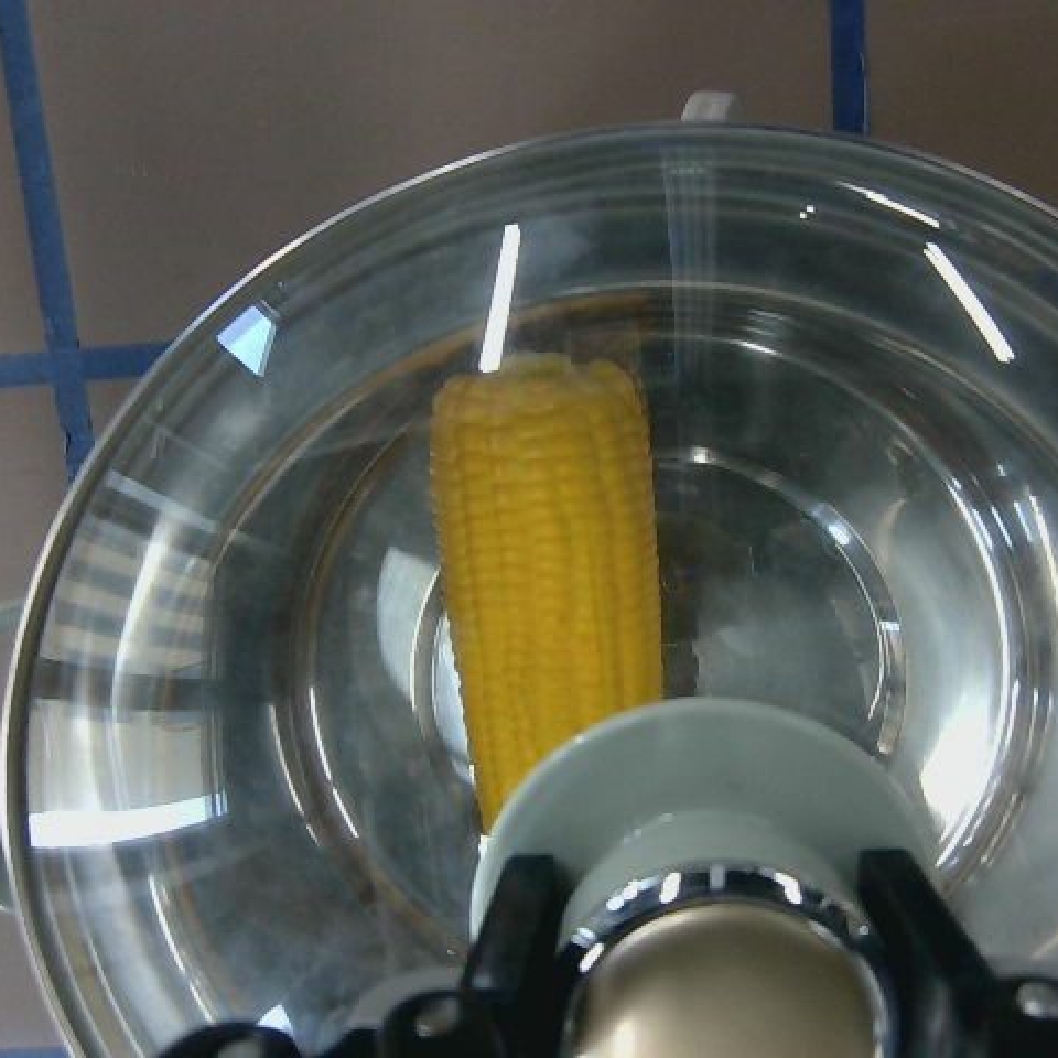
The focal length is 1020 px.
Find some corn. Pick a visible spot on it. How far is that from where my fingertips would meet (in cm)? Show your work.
Where the fingertips would meet: pixel (706, 905), depth ≈ 16.0 cm
Corn: pixel (547, 574), depth ≈ 22.2 cm
Ahead = object depth − fingertip depth = 22.2 − 16.0 = 6.2 cm
Right of the fingertips ≈ -3.0 cm
Down from the fingertips ≈ -4.9 cm
Straight-line distance = √(ahead² + right² + down²) = √(6.2² + (-3.0)² + (-4.9)²) = 8.5 cm
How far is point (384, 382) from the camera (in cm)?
19.6
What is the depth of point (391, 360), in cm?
19.2
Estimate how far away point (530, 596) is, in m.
0.22
